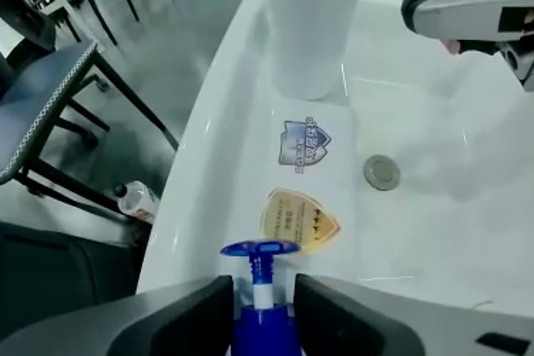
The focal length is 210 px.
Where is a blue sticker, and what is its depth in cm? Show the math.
Location: (304, 145)
Opposite edges: (281, 142), (328, 147)
Span in pixels = √((328 − 281)² + (147 − 142)²) = 47 px
Real span ≈ 3.3 cm
Distance = focal length × real span ÷ span in pixels = 210 × 3.3 ÷ 47 = 14.7 cm
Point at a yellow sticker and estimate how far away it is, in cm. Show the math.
Location: (301, 220)
Opposite edges: (265, 210), (337, 233)
Span in pixels = √((337 − 265)² + (233 − 210)²) = 76 px
Real span ≈ 4.6 cm
Distance = focal length × real span ÷ span in pixels = 210 × 4.6 ÷ 76 = 12.7 cm
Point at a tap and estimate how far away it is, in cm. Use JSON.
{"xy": [308, 9], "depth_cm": 10.1}
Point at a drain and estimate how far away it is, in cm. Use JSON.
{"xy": [382, 174], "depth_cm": 28.4}
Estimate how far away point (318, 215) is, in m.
0.128
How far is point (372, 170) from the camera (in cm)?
28.8
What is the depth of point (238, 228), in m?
0.124
